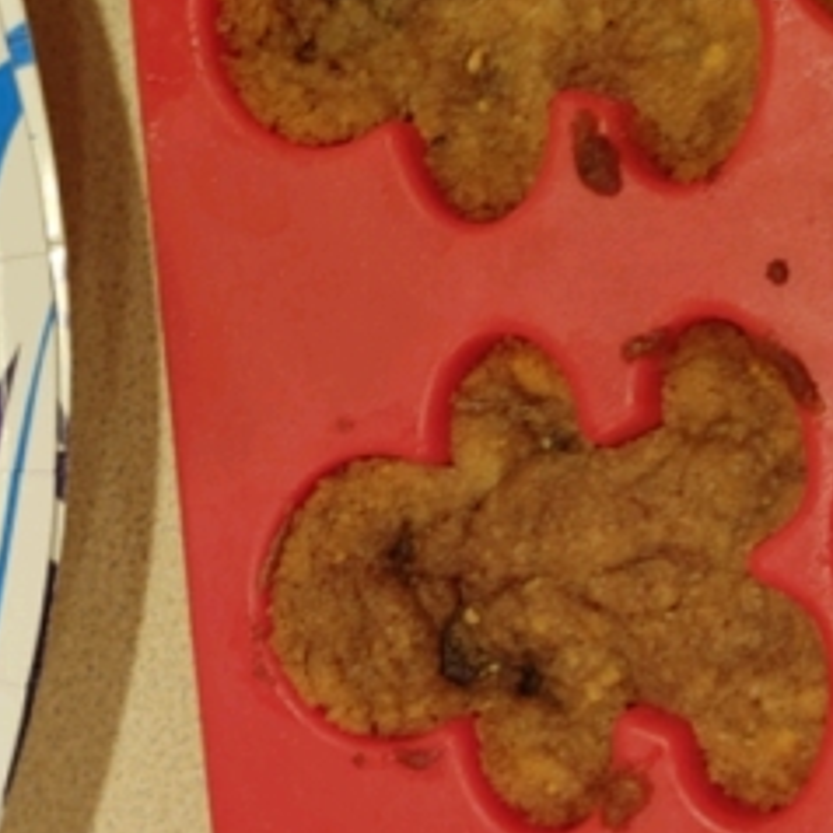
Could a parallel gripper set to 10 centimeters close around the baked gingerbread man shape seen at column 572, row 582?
yes
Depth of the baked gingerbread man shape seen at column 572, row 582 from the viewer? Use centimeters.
Roughly 27.7 centimeters from the viewpoint.
